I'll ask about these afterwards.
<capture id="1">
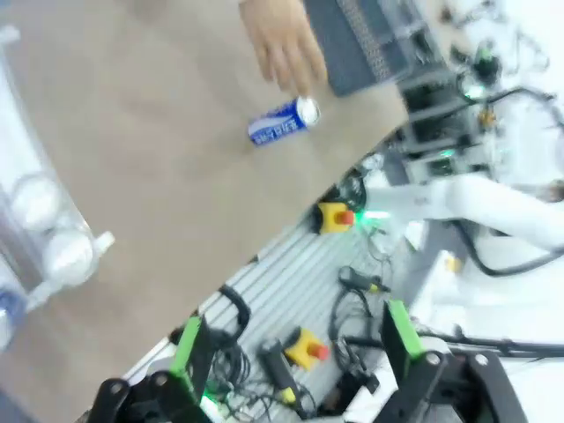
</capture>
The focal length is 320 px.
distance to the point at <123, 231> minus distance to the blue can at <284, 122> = -3.4 in
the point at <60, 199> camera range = 9.3 in
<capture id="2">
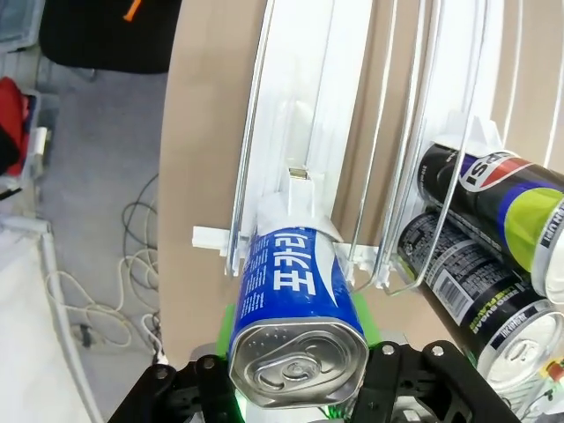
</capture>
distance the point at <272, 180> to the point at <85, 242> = 51.1 in
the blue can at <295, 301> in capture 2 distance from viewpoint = 4.4 in
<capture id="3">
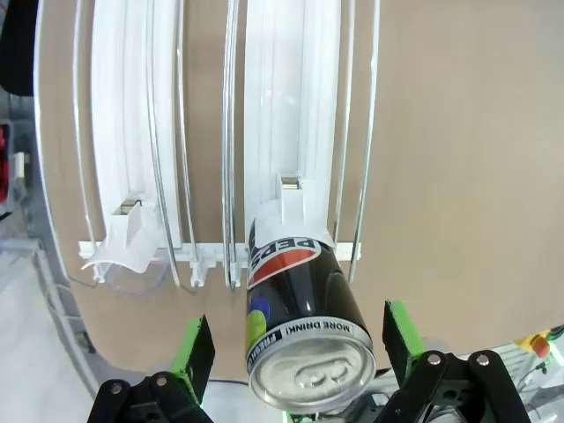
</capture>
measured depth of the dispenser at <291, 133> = 8.7 in
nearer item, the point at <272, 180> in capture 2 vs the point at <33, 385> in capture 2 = the point at <272, 180> in capture 2
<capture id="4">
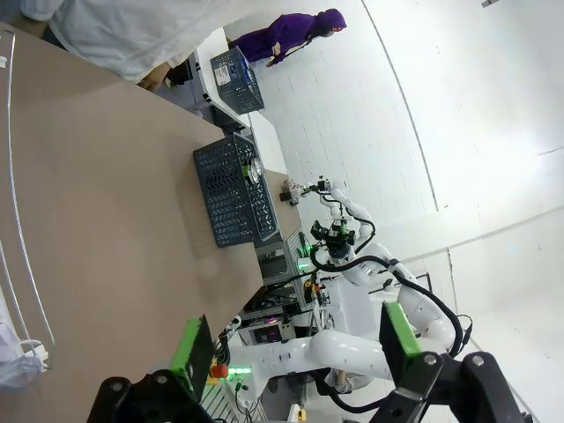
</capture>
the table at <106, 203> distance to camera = 17.8 in
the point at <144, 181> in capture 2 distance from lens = 44.1 in
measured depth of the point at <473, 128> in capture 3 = 9.3 in
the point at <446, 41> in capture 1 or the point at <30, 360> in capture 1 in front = the point at <30, 360> in capture 1
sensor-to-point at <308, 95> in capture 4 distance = 159.6 in
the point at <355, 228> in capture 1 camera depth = 37.5 in
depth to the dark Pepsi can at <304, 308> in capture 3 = 5.0 in
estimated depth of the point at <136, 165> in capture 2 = 43.2 in
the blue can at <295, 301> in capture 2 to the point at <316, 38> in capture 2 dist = 6.8 in
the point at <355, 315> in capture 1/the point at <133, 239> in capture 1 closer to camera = the point at <133, 239> in capture 1
